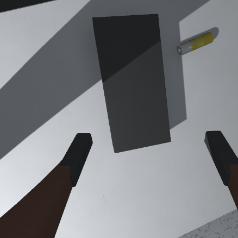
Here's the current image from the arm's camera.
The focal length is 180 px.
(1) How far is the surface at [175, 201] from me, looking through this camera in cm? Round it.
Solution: 41cm
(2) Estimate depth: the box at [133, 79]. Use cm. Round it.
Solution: 30cm
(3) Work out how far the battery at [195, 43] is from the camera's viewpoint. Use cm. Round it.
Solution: 33cm
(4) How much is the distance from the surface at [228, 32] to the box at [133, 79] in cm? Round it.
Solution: 24cm
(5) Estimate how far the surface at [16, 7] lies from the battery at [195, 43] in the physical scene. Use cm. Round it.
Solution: 122cm
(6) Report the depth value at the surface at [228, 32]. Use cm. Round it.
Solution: 35cm
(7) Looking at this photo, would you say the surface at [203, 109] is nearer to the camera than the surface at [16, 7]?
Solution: Yep
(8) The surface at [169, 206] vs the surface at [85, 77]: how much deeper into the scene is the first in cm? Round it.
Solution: 7cm
